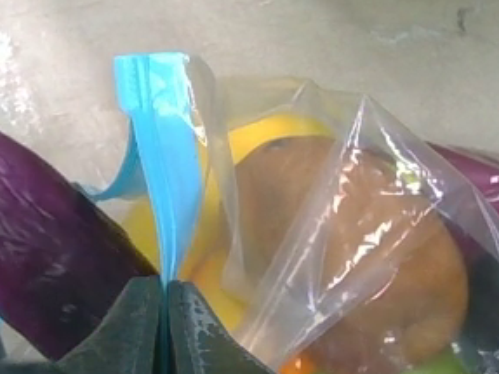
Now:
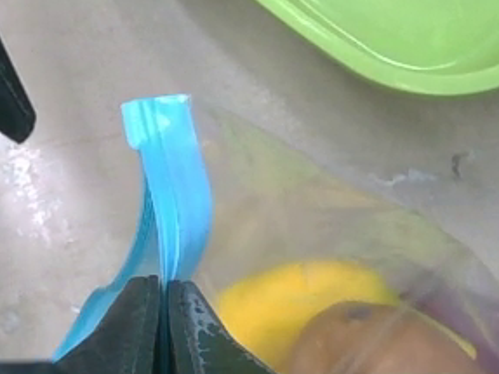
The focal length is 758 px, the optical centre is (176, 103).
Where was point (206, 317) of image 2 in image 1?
on the gripper
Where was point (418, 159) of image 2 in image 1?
[421, 14]
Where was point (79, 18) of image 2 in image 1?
out of view
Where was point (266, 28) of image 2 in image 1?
out of view
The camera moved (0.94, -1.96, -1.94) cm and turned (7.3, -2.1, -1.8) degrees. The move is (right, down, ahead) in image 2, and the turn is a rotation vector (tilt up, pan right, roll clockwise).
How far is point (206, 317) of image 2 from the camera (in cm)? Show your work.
Same point in image 1: it moves with the camera, so can't triangulate
Depth ≈ 11.4 cm
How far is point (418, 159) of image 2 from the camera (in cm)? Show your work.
Same point in image 1: (421, 14)
Lens distortion: small
Without the rotation = (421, 14) rotated by (-7.3, 2.1, 1.8) degrees = (452, 119)
Parallax in y = 119 - 159 = -40 px
Pixels from centre = 119 - 103 = 16 px
Depth = (focal length · move down - pixels from centre · move ahead) / parallax = (758 · (-1.96) - 16 · (-1.94)) / (-40) = (-1485.68 - (-31.04)) / (-40) = -1454.64 / (-40) = 36.4 cm
